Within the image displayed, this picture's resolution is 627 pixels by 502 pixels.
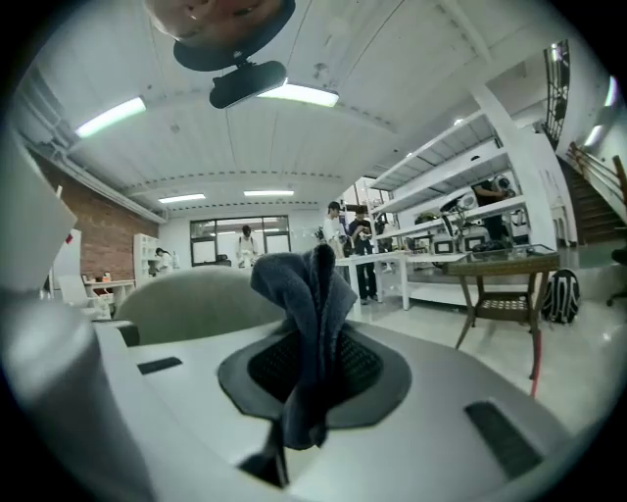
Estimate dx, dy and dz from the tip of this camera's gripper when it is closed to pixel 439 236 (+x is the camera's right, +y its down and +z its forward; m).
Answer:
(1.450, -0.181, 1.357)

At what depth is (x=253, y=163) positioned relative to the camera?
2728 millimetres

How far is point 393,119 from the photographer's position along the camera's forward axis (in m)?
1.84

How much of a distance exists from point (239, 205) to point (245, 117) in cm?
321.6

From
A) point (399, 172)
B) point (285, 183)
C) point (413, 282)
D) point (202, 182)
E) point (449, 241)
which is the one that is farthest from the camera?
point (285, 183)

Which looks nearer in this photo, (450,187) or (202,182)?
(450,187)

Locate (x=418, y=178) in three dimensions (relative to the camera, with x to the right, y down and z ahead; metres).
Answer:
(1.604, -1.087, 1.956)

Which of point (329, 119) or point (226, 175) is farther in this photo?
point (226, 175)

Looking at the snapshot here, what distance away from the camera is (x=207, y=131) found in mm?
1644

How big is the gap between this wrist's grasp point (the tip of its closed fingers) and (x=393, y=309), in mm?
2079

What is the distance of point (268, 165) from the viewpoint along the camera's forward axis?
2894 millimetres

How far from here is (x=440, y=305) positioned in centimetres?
147.5

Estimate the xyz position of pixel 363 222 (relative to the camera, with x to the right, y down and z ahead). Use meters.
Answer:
(0.734, -0.403, 2.262)

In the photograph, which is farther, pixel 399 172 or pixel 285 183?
pixel 285 183

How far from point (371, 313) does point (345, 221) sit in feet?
15.48

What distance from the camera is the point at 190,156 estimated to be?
2003 millimetres

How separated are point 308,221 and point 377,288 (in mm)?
3563

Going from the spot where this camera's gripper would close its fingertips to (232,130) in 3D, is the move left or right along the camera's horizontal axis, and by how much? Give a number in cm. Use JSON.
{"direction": "left", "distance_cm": 133.3}

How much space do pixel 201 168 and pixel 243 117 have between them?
160.2 cm

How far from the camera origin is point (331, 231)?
2113 millimetres

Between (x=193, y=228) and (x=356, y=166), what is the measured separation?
5.08 meters

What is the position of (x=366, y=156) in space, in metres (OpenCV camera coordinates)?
(1.101, -2.033, 2.910)

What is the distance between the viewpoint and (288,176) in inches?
132.13

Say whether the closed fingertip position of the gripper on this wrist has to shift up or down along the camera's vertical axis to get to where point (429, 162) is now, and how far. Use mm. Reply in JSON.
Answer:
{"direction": "up", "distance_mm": 1187}

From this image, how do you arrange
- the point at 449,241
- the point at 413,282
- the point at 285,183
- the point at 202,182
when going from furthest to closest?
1. the point at 285,183
2. the point at 202,182
3. the point at 413,282
4. the point at 449,241

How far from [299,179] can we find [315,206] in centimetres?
179.4

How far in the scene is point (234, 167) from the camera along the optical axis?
2.71 m
